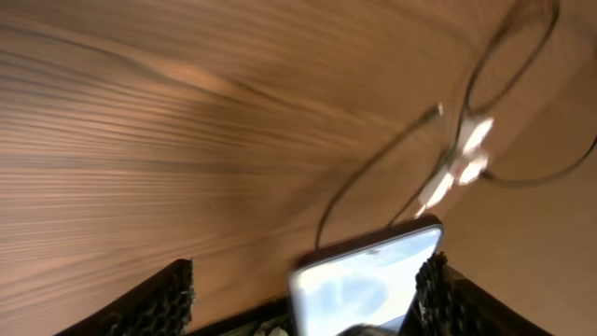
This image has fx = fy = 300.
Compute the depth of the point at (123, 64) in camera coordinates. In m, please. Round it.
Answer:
0.16 m
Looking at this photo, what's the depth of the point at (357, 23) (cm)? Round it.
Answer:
24 cm
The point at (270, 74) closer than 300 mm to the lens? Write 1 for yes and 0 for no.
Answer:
1
